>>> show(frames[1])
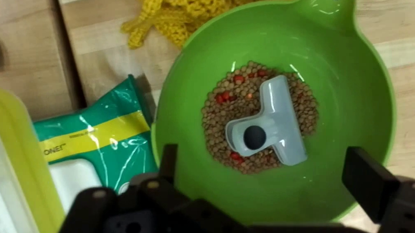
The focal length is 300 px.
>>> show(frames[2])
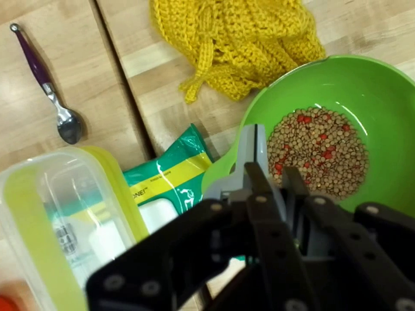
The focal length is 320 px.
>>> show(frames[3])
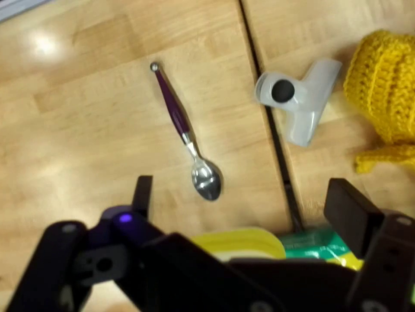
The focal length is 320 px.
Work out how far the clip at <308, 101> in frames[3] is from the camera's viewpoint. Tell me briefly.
314 millimetres or so.
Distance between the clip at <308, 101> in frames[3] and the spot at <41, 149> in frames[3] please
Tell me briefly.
328 millimetres
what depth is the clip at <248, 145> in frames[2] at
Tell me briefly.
Looks like 191 millimetres.
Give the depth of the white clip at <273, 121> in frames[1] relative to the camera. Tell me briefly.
About 282 millimetres.
